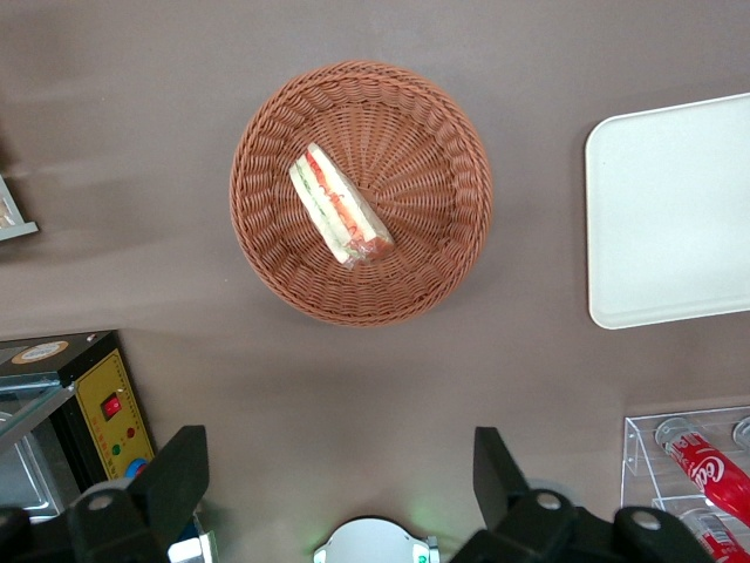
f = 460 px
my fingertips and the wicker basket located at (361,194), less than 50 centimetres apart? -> Yes
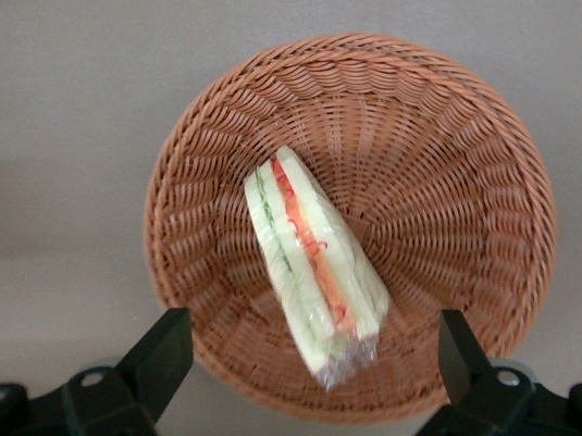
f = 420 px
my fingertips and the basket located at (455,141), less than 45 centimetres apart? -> Yes
